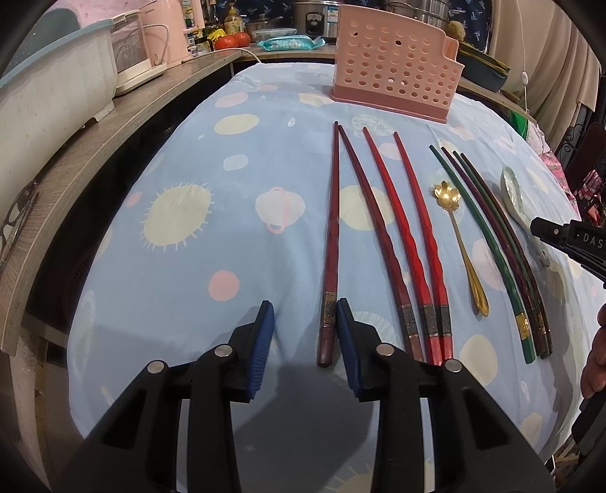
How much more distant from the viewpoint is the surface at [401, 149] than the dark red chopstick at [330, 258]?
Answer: Depth difference is 2.8 inches.
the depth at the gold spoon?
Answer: Around 5.9 inches.
